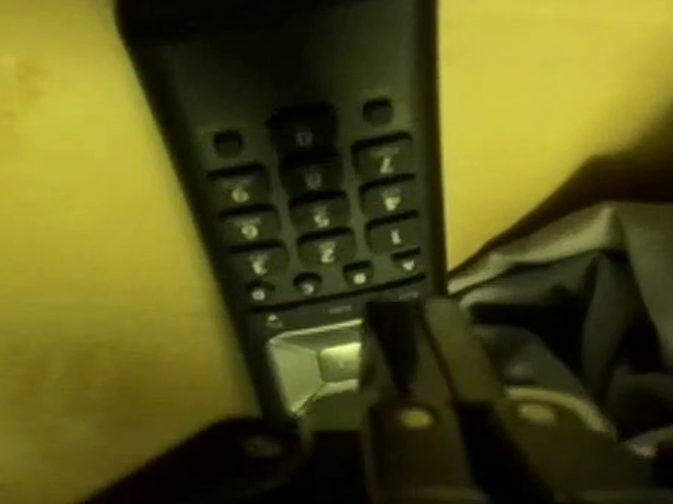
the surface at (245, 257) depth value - 0.203 m.
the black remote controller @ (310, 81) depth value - 0.176 m.
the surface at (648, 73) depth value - 0.221 m.
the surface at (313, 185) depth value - 0.192 m.
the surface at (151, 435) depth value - 0.293 m.
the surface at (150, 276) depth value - 0.243 m.
